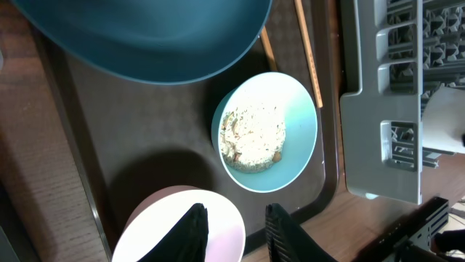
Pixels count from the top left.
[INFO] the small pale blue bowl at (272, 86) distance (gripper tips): 0.180 meters
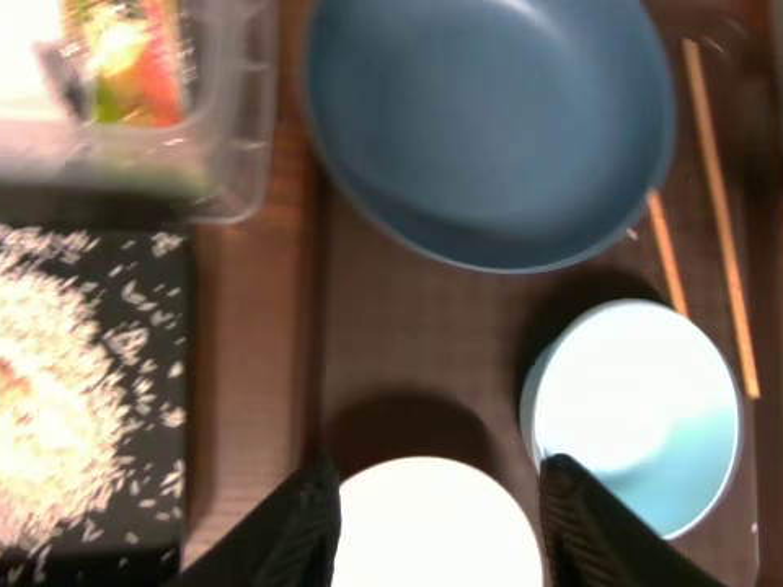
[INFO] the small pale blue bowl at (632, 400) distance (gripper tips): 0.239 meters
